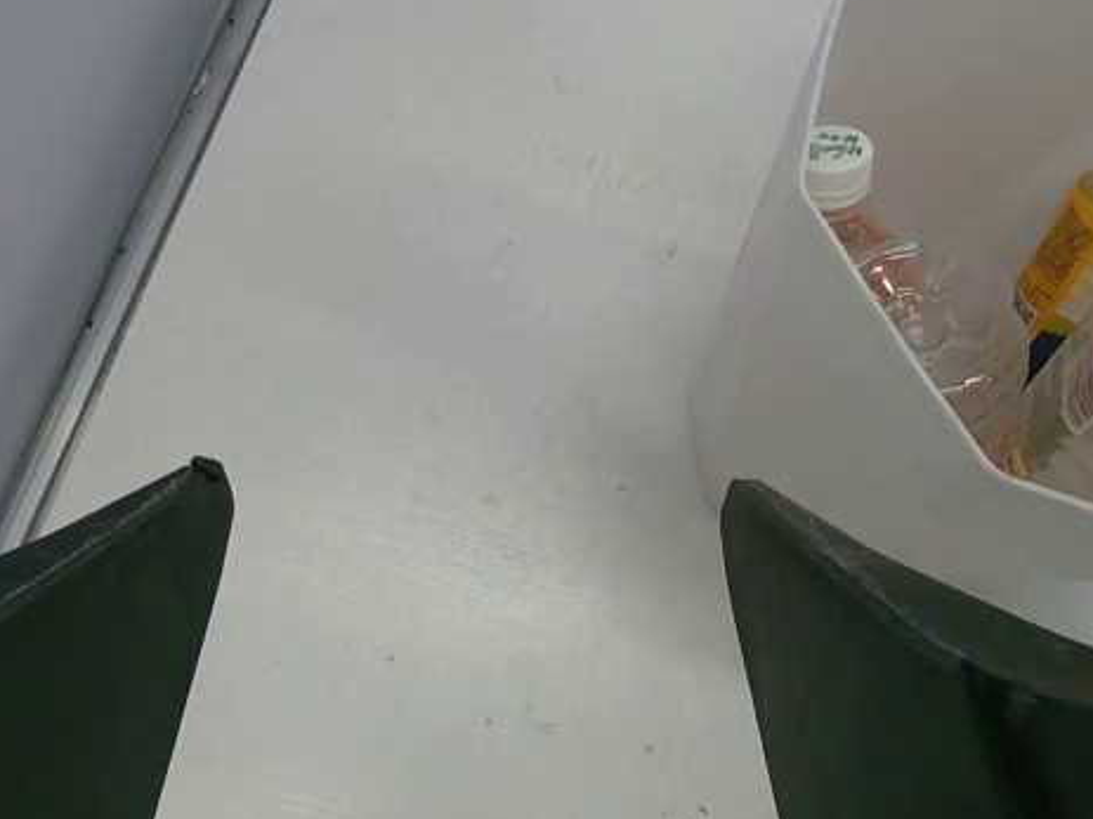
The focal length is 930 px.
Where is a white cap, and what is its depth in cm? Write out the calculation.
Position in the image: (841, 152)
Opposite edges: (839, 126), (839, 208)
Span in pixels = 208 − 126 = 82 px
Real span ≈ 2.8 cm
Distance from the camera = focal length × real span / span in pixels = 930 × 2.8 / 82 = 31.8 cm
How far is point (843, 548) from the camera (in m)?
0.111
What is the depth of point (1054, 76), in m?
0.345
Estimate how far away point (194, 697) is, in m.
0.466
